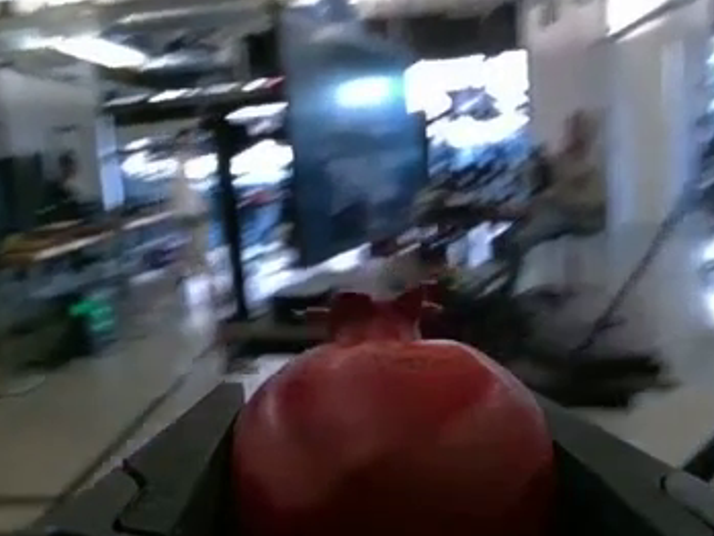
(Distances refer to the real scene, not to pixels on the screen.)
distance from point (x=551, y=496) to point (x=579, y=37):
5.03 m
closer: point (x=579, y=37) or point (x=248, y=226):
point (x=248, y=226)
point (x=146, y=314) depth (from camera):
5.45 m
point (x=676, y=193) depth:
4.57 m
